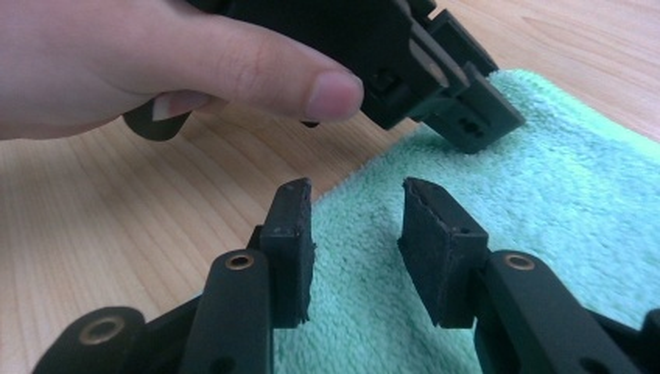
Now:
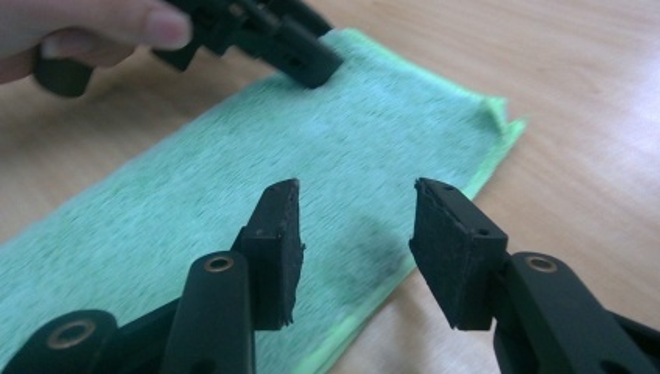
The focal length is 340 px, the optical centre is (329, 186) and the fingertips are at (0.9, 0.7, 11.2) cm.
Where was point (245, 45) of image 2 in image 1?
[417, 114]
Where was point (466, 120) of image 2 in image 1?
out of view
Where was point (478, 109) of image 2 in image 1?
out of view
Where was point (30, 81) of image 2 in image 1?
[117, 123]
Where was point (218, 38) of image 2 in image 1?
[394, 109]
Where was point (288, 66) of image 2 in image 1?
[462, 132]
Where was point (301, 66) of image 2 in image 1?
[477, 132]
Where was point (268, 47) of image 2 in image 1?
[441, 111]
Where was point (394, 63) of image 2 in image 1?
[592, 123]
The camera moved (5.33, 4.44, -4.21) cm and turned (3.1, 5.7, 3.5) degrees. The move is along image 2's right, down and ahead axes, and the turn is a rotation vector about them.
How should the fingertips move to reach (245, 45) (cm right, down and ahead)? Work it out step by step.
Match in image 1: (417, 114)
Lens distortion: small
Without the rotation = (417, 114) rotated by (-3.1, -5.7, -3.5) degrees = (377, 130)
Disparity in x = 377 - 245 = 132 px
Pixels from centre = 377 - 329 = 48 px
Depth = (focal length * move right - pixels from centre * move ahead) / disparity = (340 * 5.33 - 48 * (-4.21)) / 132 = (1812.2 - (-202.08)) / 132 = 2014.28 / 132 = 15.3 cm
Right of the camera = (x - centre x) * depth / focal length = (245 - 329) * 15.3 / 340 = -3.8 cm
Down from the camera = (y - centre y) * depth / focal length = (45 - 186) * 15.3 / 340 = -6.3 cm
From the fingertips = (right, down, depth) - fingertips = (-3.8, -6.3, 15.3) - (0.9, 0.7, 11.2) = (-4.7, -7.0, 4.1) cm
Would the fingertips close on that exact spot? no
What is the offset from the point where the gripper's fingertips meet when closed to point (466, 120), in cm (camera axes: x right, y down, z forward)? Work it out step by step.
Match in image 1: out of view, so can't triangulate
Estimated depth ≈ 16.4 cm
Right of the camera = (x - centre x) * depth / focal length = (466 - 329) * 16.4 / 340 = 6.6 cm
Down from the camera = (y - centre y) * depth / focal length = (120 - 186) * 16.4 / 340 = -3.2 cm
From the fingertips = (right, down, depth) - fingertips = (6.6, -3.2, 16.4) - (0.9, 0.7, 11.2) = (5.7, -3.9, 5.2) cm
Would the fingertips close on that exact spot? no
